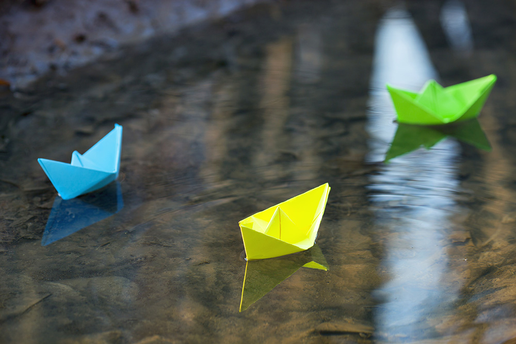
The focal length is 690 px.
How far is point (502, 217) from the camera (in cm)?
85.8
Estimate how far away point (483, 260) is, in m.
0.789
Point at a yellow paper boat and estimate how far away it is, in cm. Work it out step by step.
Location: (285, 225)
Endpoints: (245, 250), (330, 188)
Span in the image = √((330 − 245)² + (250 − 188)²) = 105 px
True span ≈ 12.2 cm
Depth = focal length × true span ÷ span in the image = 690 × 12.2 ÷ 105 = 80.2 cm
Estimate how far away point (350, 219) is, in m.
0.867
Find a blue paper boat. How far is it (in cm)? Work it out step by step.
Location: (87, 167)
Endpoints: (54, 186), (121, 147)
Span in the image = √((121 − 54)² + (186 − 147)²) = 78 px
True span ≈ 10.5 cm
Depth = focal length × true span ÷ span in the image = 690 × 10.5 ÷ 78 = 92.9 cm
